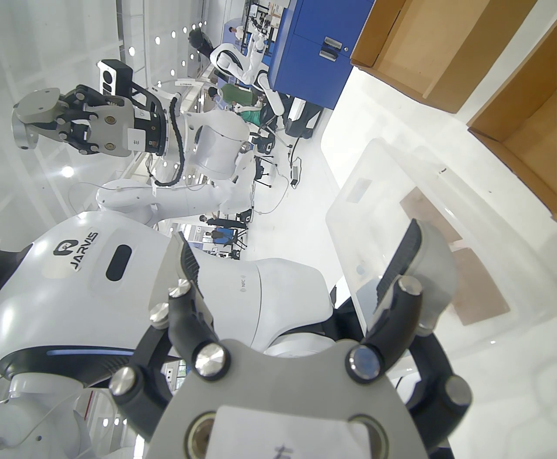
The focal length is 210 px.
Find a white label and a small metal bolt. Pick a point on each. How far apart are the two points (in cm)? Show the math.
White label: at (136, 136), depth ~ 26.3 cm
Small metal bolt: at (122, 387), depth ~ 5.8 cm
Gap in the image plane ~ 22.0 cm
Depth gap = 26.3 - 5.8 = 20.5 cm
Total distance = sqrt(gap in the image plane**2 + depth gap**2) = sqrt(22.0**2 + 20.5**2) = 30.1 cm
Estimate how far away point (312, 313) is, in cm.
48.7
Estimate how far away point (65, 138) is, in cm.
22.8
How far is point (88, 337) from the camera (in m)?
0.268
